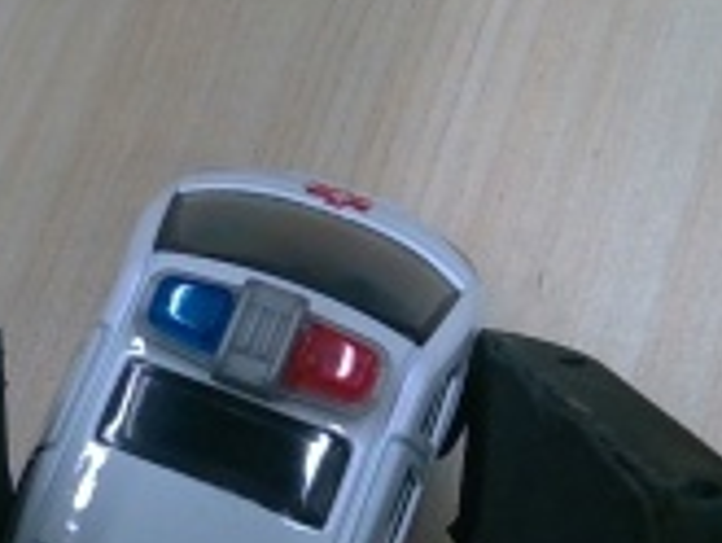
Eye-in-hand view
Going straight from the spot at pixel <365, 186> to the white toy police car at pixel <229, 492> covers 66 mm.
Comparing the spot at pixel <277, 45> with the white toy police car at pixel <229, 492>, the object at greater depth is the spot at pixel <277, 45>.
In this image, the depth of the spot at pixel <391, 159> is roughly 137 mm.
